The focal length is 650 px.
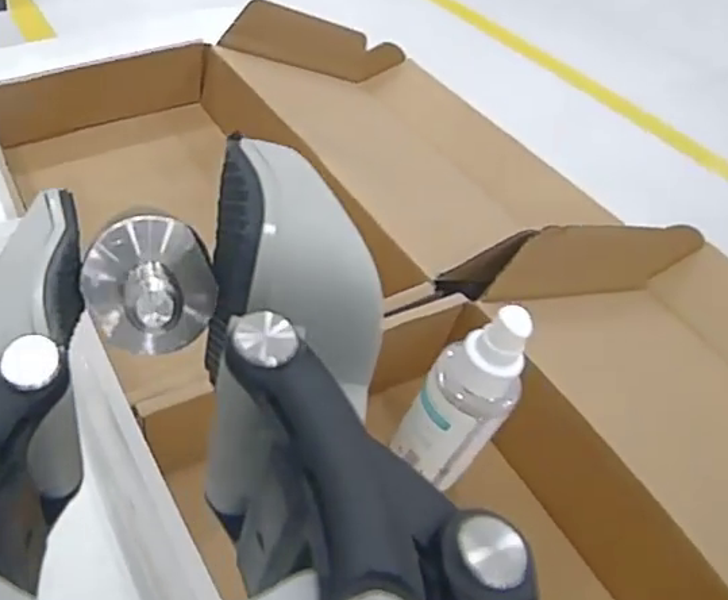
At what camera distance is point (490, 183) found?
2.081ft

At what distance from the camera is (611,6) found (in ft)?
8.557

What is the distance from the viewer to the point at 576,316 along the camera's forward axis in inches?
18.62

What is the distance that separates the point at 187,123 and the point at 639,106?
1.840m

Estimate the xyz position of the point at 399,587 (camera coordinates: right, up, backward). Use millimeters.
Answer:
(3, -28, -71)

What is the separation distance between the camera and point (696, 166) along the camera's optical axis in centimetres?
192.1

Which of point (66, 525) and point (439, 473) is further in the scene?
point (439, 473)

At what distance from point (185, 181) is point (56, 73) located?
145mm

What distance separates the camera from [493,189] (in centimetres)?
63.2

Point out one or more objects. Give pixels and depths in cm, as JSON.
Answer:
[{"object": "spray bottle", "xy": [458, 393], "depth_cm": 34.1}]

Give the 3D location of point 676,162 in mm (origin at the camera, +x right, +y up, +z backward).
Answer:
(794, 361, -1904)

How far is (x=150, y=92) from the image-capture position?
0.556 metres

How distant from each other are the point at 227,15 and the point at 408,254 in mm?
449

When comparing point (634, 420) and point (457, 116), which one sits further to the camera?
point (457, 116)

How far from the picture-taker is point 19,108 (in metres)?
0.483

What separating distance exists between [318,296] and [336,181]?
371 mm

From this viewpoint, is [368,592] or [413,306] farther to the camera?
[413,306]

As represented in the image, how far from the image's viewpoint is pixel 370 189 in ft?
1.580
